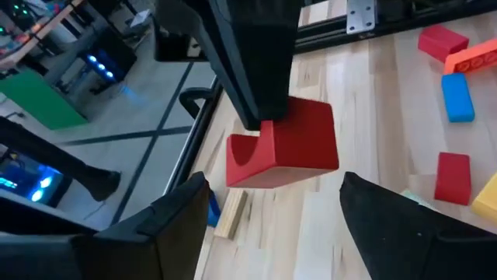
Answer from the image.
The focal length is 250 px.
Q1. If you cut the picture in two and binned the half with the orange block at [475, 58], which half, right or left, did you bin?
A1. right

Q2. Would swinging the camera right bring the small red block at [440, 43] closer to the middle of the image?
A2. yes

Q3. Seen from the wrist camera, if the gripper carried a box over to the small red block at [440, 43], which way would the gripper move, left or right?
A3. right

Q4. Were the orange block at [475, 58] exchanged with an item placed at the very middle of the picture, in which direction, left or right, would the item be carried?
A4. right

